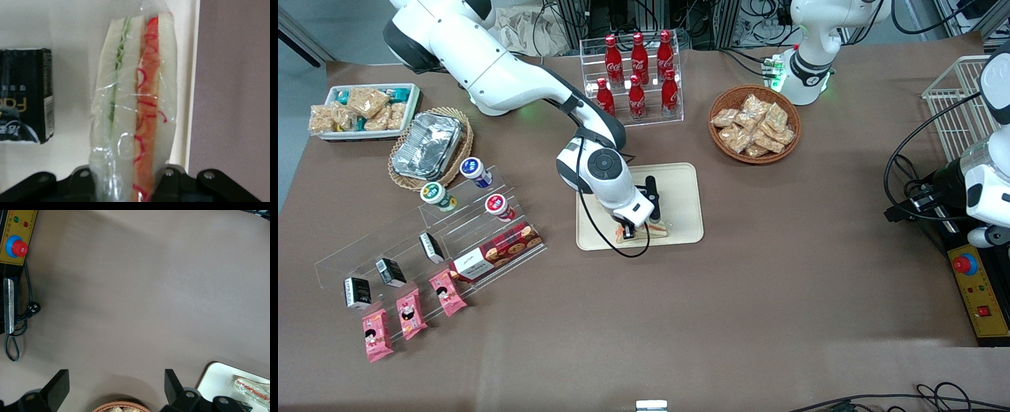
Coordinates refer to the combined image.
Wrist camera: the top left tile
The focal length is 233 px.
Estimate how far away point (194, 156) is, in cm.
21.2
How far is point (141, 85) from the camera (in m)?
0.13
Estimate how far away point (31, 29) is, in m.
0.19
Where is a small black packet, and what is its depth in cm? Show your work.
Position in the image: (10, 95)
Edges: (11, 49), (12, 141)
Span in pixels = √((12 - 11)² + (141 - 49)²) = 92 px
Actual span ≈ 6.8 cm
Distance = focal length · actual span / span in pixels = 233 · 6.8 / 92 = 17.2 cm
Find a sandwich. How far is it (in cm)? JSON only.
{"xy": [136, 103], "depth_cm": 12.8}
